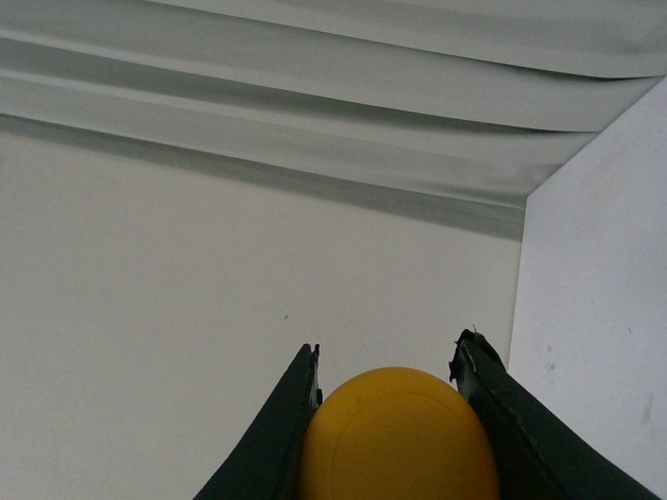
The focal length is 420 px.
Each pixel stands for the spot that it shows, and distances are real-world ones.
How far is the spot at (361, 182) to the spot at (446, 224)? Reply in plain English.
approx 0.188 m
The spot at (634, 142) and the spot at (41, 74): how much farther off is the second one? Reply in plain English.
Just about 0.144 m.
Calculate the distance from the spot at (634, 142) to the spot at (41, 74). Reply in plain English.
About 0.853 m, straight-line.
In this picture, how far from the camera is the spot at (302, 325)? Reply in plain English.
It's roughly 0.800 m from the lens.
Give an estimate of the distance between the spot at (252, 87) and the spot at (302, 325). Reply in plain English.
My estimate is 0.428 m.
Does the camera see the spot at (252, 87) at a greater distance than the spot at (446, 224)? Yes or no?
no
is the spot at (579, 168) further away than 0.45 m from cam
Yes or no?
yes
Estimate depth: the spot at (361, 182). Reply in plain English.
Depth: 0.844 m.
